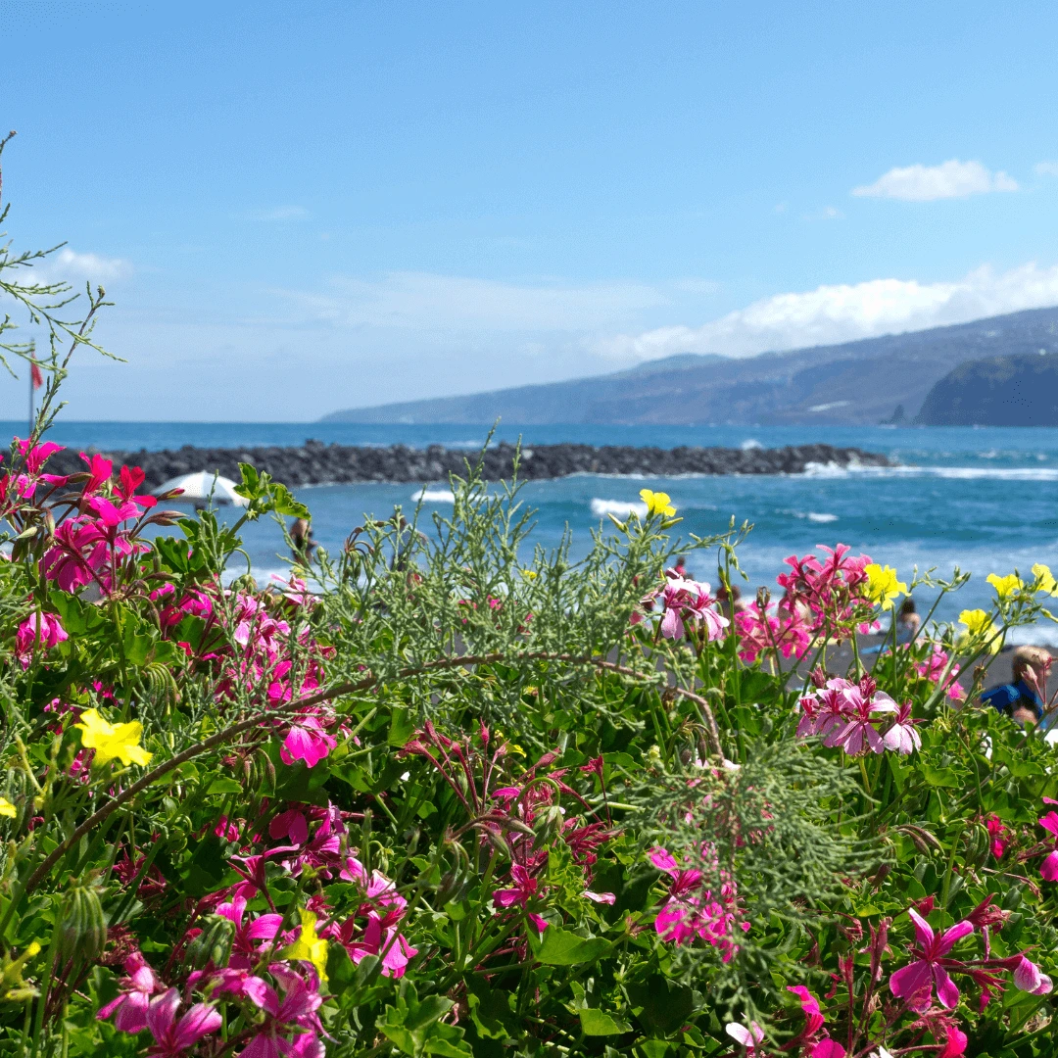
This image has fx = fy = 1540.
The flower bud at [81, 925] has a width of two centimetres.
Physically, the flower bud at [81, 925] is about three centimetres in length.
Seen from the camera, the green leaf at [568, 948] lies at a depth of sixty-nine centimetres.
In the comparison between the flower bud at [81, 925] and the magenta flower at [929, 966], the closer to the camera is the flower bud.
